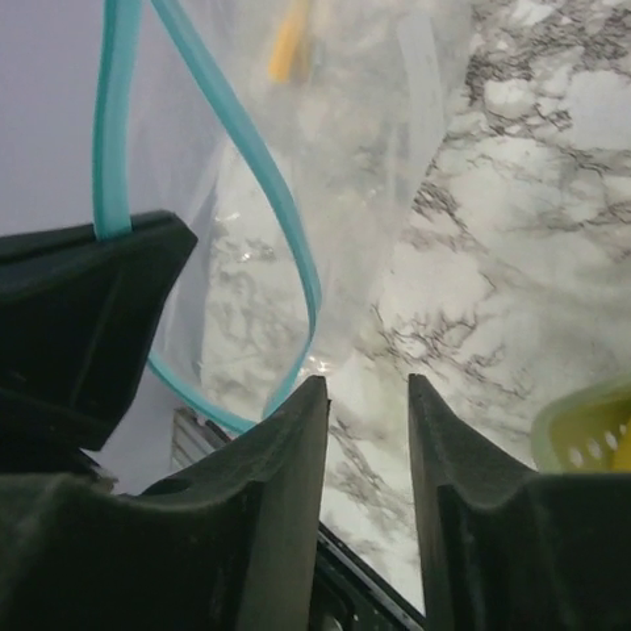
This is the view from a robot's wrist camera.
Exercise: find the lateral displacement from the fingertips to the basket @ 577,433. Right 8.7 cm
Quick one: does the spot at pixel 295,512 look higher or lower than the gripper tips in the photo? Lower
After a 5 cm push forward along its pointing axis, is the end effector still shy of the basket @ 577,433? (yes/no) No
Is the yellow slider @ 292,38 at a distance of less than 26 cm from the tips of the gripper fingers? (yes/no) No
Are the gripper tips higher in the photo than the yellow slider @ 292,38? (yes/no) No
